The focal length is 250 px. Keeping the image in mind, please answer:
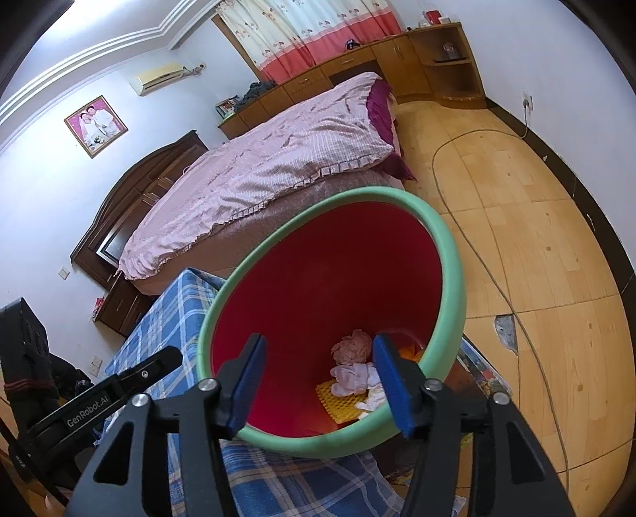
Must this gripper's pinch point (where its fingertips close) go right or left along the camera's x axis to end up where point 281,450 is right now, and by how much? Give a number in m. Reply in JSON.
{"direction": "left", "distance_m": 0.024}

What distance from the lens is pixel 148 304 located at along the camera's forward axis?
5.261ft

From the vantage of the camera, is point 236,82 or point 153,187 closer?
point 153,187

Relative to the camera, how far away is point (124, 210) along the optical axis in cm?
169.5

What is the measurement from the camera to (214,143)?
2.744 meters

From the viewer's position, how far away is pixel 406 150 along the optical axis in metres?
1.375

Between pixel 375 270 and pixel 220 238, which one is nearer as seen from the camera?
pixel 375 270

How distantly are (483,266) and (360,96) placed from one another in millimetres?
961

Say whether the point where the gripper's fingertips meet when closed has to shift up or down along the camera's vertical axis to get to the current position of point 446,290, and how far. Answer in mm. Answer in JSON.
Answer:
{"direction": "up", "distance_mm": 29}

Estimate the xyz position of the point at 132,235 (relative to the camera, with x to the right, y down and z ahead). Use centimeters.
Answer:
(-161.2, -35.8, 163.4)

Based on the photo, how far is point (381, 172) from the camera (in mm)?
590

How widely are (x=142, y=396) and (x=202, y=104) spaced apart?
3831 millimetres

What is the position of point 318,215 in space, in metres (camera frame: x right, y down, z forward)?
(-0.001, -0.068, 0.268)

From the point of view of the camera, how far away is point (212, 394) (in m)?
0.071

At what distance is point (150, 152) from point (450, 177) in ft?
9.201

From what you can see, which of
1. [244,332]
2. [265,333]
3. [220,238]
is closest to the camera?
[244,332]

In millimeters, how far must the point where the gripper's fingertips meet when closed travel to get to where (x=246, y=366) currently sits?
49

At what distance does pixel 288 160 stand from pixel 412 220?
564 millimetres

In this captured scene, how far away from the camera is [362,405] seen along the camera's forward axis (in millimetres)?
295

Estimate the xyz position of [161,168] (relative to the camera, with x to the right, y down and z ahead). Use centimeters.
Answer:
(-168.8, -116.5, 204.1)

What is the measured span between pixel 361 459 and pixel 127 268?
6.234 feet

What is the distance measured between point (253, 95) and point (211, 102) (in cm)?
85.5

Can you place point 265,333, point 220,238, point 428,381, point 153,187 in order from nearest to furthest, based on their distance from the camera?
1. point 428,381
2. point 265,333
3. point 220,238
4. point 153,187

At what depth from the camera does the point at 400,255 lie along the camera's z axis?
245mm

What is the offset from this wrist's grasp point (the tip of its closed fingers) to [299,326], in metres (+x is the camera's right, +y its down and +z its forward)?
(-0.028, 0.033, 0.204)

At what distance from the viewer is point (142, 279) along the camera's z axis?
1354 millimetres

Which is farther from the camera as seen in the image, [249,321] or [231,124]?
[231,124]
